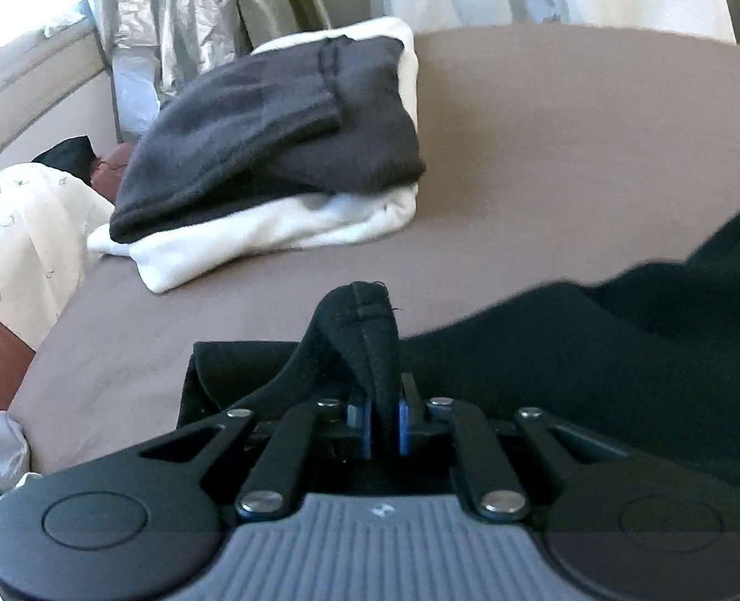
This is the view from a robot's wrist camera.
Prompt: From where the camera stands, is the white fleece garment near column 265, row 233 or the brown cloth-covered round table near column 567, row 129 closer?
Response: the white fleece garment

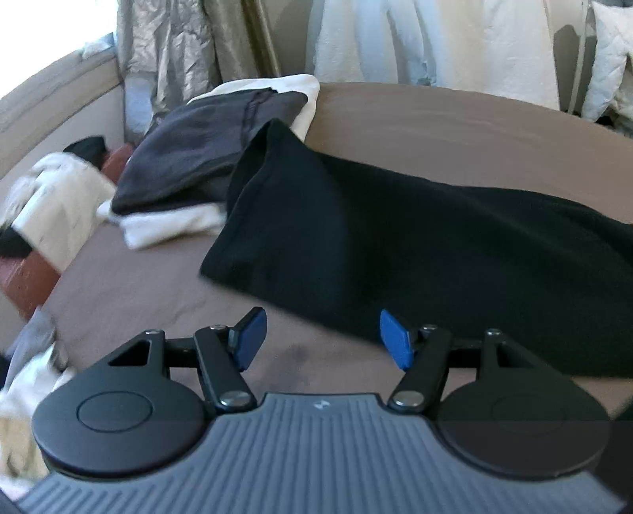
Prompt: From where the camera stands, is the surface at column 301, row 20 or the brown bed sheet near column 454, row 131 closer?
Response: the brown bed sheet near column 454, row 131

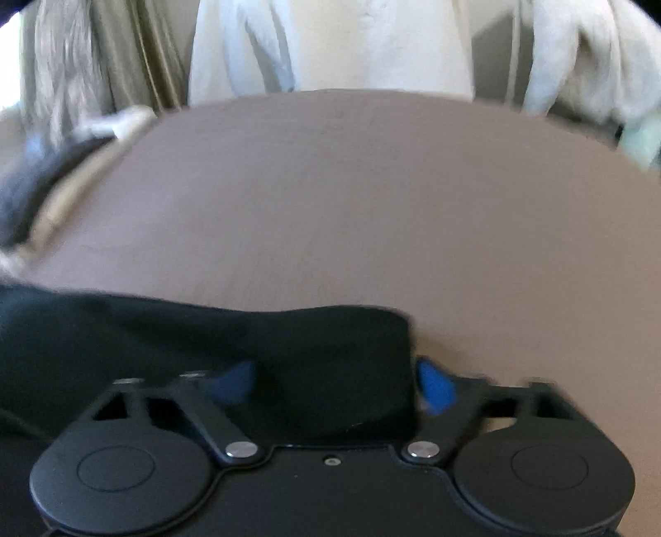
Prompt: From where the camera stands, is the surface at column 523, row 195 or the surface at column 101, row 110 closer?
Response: the surface at column 523, row 195

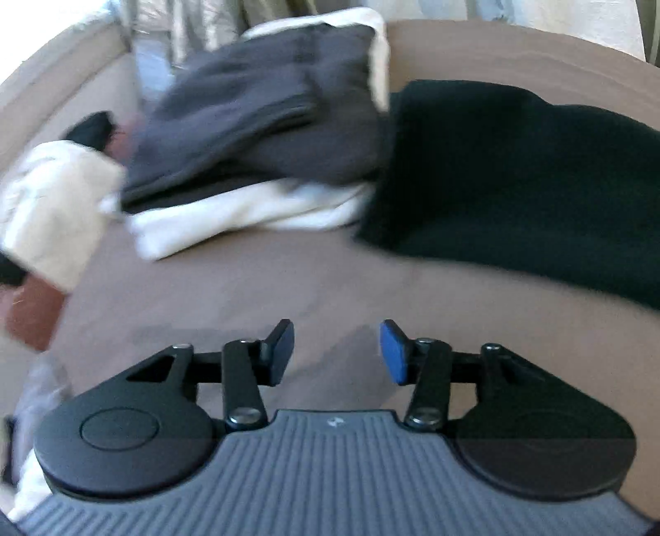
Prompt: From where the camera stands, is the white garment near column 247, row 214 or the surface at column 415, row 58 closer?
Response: the white garment near column 247, row 214

